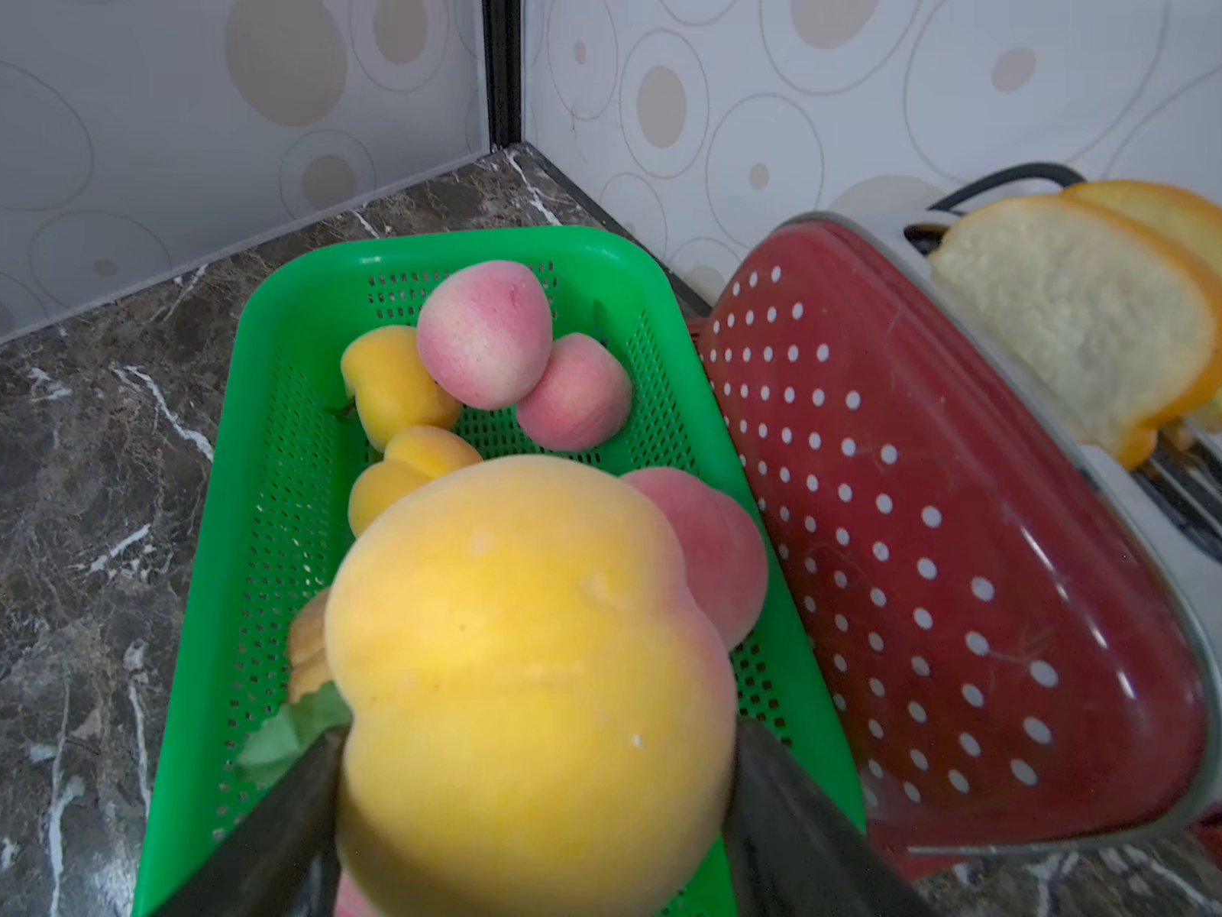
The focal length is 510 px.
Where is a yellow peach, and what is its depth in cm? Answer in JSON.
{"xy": [525, 675], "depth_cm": 7.4}
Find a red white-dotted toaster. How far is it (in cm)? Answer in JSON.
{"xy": [922, 556], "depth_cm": 17.5}
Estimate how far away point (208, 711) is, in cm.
20.5
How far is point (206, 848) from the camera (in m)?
0.189
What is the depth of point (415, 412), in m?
0.318
